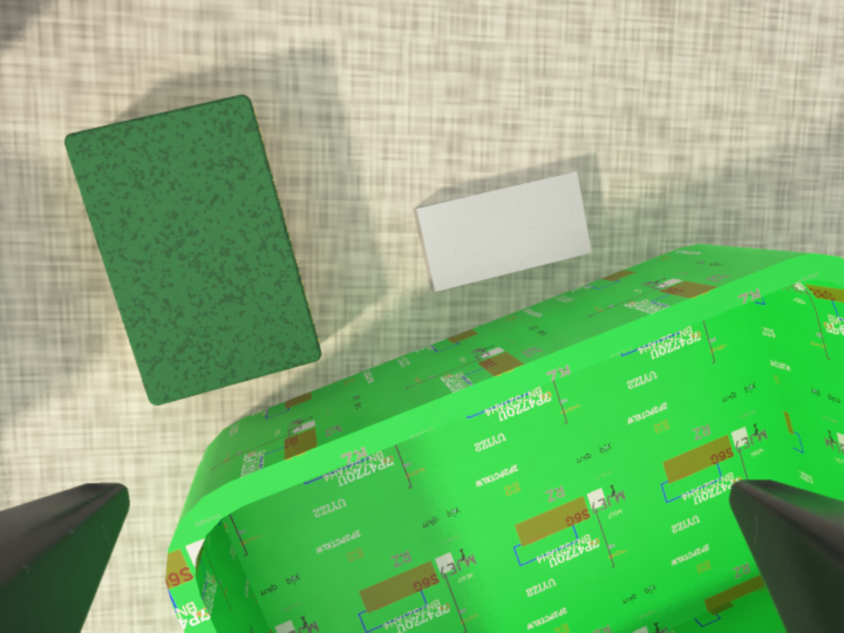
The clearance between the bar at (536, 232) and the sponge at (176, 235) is 4.6cm.
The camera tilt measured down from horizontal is 77 deg.
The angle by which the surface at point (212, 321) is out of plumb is 90 deg.
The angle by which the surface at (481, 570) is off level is 0 deg.
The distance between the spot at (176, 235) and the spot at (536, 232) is 12.8cm.
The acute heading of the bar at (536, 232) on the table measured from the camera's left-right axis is 13 deg.
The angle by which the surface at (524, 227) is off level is 0 deg.
